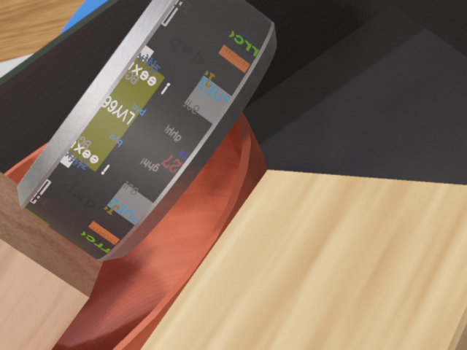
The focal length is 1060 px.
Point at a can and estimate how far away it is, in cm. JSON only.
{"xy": [149, 122], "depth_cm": 26.4}
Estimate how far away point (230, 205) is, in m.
0.283
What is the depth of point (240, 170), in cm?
29.5
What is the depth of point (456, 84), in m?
0.382
